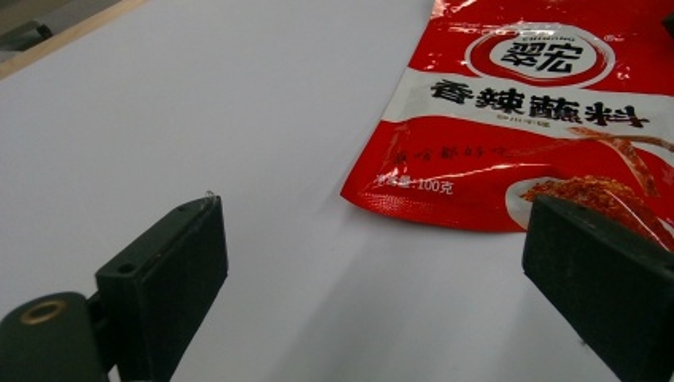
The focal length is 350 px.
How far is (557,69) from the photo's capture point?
8.31 inches

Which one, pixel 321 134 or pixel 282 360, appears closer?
pixel 282 360

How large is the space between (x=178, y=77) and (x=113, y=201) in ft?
0.382

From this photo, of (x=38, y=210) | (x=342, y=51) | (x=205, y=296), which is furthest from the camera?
(x=342, y=51)

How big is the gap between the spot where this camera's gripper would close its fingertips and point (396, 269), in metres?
0.055

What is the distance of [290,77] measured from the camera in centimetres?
25.0

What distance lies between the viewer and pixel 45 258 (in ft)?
0.594

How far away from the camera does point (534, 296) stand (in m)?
0.142

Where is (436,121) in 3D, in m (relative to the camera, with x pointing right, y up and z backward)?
(0.054, 0.037, -0.185)

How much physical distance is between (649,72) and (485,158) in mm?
130

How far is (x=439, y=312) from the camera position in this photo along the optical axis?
0.142 metres

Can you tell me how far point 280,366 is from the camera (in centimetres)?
13.7

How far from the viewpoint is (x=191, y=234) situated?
0.248ft

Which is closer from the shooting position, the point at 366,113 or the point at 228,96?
the point at 366,113

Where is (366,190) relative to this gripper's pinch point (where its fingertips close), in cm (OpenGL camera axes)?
(0.4, 0.7, -5.5)

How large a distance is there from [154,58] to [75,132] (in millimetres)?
90

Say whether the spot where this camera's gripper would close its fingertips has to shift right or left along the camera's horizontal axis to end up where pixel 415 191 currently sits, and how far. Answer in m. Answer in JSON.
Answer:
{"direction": "right", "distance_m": 0.027}

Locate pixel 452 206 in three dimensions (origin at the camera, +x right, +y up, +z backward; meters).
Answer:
(0.053, -0.007, -0.158)

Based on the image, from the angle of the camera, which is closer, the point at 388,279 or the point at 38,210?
the point at 388,279

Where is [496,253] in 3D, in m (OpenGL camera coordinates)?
(0.073, -0.029, -0.155)

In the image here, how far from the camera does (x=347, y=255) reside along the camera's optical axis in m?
0.163

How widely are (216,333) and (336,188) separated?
90 millimetres

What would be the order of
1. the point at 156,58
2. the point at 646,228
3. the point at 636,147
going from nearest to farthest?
the point at 646,228 < the point at 636,147 < the point at 156,58

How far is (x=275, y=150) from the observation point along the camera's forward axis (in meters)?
0.208

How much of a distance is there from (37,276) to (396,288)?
0.182 m

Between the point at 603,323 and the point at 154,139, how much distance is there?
0.796ft

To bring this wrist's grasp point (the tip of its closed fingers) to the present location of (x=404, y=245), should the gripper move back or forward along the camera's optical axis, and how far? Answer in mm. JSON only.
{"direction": "forward", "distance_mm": 50}
